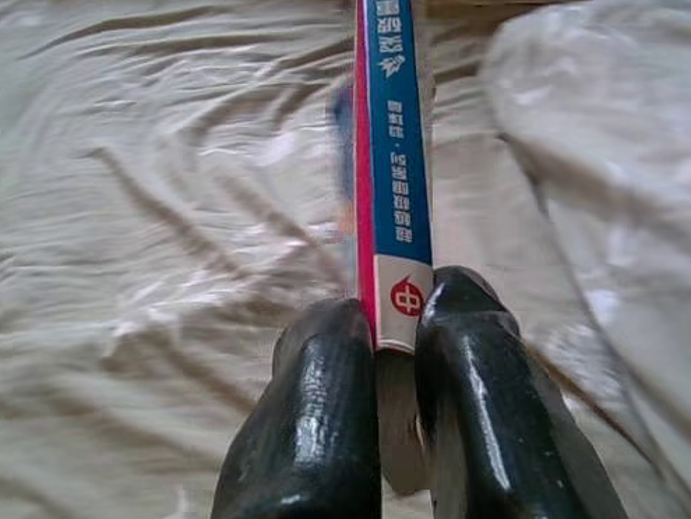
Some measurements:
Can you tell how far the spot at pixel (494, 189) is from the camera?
approximately 0.524 m
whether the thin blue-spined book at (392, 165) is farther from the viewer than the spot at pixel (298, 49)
no
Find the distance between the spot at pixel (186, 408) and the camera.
approximately 0.406 m
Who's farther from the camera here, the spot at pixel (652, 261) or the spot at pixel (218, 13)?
the spot at pixel (218, 13)
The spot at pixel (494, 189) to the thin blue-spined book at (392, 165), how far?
approximately 0.439 m
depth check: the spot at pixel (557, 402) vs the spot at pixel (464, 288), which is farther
the spot at pixel (464, 288)
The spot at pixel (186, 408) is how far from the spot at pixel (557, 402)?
approximately 0.381 m
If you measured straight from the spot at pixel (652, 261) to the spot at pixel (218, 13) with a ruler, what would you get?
approximately 0.697 m
